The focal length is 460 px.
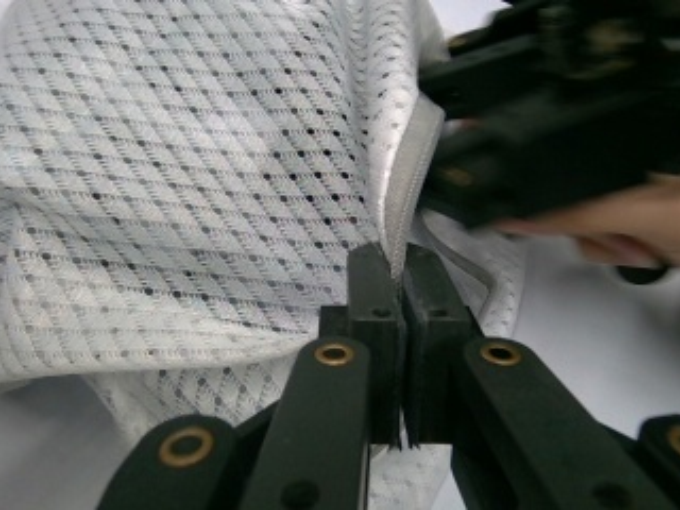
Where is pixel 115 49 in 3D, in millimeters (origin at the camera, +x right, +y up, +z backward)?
(-62, 57, -126)

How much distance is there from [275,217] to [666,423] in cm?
8.8

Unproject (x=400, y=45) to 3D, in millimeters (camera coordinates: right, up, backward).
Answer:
(17, 59, -130)

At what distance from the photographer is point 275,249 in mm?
118

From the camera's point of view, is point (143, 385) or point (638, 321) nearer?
point (143, 385)

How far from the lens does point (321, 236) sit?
11.9 centimetres

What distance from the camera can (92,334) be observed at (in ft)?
0.359

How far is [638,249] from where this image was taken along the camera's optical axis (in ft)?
0.496

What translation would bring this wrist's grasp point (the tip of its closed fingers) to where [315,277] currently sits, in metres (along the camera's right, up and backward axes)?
(-0.016, 0.002, -0.006)

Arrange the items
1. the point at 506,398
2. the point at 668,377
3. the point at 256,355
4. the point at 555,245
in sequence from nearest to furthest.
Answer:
the point at 506,398, the point at 256,355, the point at 668,377, the point at 555,245

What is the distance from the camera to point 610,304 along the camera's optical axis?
199 millimetres

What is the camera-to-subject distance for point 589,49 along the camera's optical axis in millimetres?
117

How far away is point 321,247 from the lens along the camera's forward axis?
119mm

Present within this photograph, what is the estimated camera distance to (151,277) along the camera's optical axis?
118 mm

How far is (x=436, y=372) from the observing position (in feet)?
0.251

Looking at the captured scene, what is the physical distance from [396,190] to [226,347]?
0.056 meters

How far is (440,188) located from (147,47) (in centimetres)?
8.8

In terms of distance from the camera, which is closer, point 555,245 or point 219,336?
point 219,336

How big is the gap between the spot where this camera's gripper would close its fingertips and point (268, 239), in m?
0.030

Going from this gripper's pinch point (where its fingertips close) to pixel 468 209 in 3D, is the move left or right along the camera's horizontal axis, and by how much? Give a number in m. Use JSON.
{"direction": "right", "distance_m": 0.026}

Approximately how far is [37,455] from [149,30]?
130mm

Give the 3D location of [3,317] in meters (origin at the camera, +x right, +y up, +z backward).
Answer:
(-0.082, -0.015, -0.112)

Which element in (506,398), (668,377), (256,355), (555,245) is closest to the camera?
(506,398)

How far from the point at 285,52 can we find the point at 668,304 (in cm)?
19.4

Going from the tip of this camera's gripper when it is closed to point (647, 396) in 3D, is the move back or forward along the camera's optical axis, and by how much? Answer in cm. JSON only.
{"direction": "forward", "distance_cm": 6.3}

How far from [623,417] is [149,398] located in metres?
0.165

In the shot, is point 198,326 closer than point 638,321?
Yes
